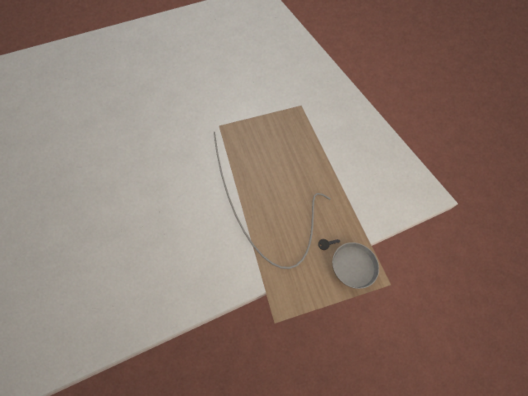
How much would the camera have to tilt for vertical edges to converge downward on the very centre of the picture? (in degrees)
27°

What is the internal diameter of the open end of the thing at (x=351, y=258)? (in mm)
74 mm

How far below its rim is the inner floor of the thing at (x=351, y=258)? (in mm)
13 mm

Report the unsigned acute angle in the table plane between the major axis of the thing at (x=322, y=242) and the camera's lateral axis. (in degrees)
3°

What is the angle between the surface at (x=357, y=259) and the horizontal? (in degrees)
0°

